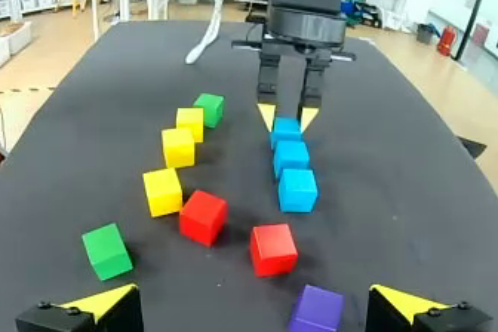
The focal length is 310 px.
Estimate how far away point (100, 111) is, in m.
0.380
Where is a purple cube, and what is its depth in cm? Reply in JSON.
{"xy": [317, 316], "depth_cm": 19.8}
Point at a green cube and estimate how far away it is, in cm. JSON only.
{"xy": [110, 258], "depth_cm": 20.6}
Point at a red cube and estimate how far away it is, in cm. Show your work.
Pixel: (274, 254)
Endpoints: (269, 226), (277, 273)
Span in pixels = sqrt((277 - 269)^2 + (273 - 226)^2) = 48 px
Physical span: about 3.8 cm
Distance = focal length * physical span / span in pixels = 310 * 3.8 / 48 = 24.5 cm
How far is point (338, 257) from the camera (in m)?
0.272
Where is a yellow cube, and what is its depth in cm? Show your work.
Pixel: (162, 184)
Endpoints: (159, 171), (167, 213)
Span in pixels = sqrt((167 - 159)^2 + (213 - 171)^2) = 43 px
Physical span: about 3.8 cm
Distance = focal length * physical span / span in pixels = 310 * 3.8 / 43 = 27.4 cm
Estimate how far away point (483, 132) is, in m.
2.255
